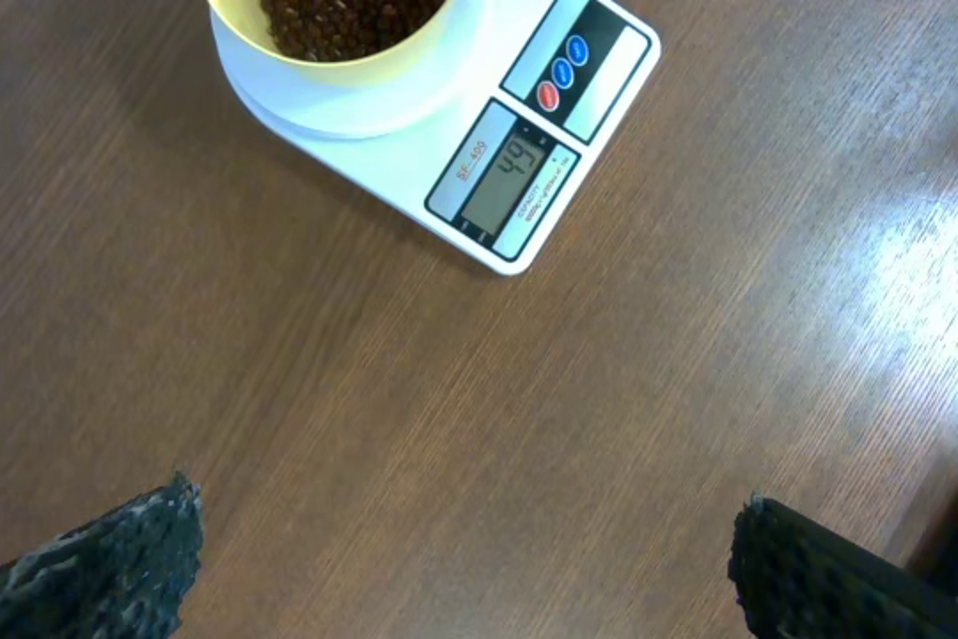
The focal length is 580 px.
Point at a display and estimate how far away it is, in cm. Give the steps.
Position in the image: (520, 158)
Edges: (478, 225), (530, 143)
Size in pixels = sqrt((530 - 478)^2 + (225 - 143)^2) = 97 px
Actual size: about 5.0 cm
Distance = focal length * actual size / size in pixels = 580 * 5.0 / 97 = 29.9 cm
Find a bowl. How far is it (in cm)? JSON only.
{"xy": [378, 68], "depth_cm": 24.9}
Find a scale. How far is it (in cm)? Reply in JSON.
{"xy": [469, 141], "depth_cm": 29.3}
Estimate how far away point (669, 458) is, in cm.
29.9
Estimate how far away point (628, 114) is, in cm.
31.4
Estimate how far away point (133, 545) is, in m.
0.077
